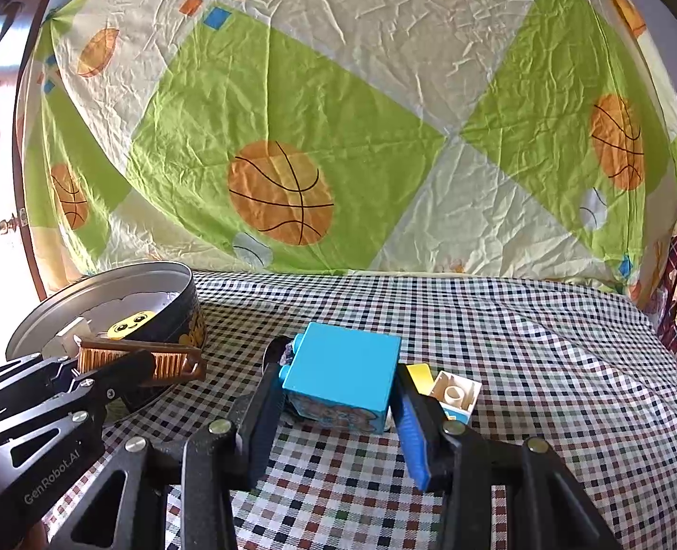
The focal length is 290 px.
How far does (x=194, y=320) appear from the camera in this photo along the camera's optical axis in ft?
0.895

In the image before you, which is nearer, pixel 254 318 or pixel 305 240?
pixel 254 318

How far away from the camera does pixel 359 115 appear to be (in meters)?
0.343

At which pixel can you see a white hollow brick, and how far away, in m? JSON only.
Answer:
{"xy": [457, 391], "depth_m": 0.170}

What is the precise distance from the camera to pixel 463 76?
30.0 centimetres

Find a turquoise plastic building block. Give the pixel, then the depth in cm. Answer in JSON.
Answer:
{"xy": [343, 372], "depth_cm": 10.0}

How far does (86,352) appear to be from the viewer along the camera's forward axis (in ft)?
0.351

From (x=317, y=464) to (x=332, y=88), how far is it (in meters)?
0.408

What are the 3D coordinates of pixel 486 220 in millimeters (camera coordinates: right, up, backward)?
(210, 80, -377)

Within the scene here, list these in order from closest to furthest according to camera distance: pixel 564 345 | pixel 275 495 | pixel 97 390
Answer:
pixel 97 390 < pixel 275 495 < pixel 564 345

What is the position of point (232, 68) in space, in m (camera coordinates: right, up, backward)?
(-0.149, 0.301, -0.325)

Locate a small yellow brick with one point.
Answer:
(420, 375)

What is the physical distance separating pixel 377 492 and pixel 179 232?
19.46 inches

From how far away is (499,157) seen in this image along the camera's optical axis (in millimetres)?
336

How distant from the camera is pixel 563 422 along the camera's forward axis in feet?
0.536

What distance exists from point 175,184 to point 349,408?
1.517 ft

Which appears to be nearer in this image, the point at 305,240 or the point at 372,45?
the point at 372,45

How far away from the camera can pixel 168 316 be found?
0.227m

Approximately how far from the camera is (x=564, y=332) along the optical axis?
0.276 meters

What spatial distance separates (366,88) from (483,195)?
0.214 metres
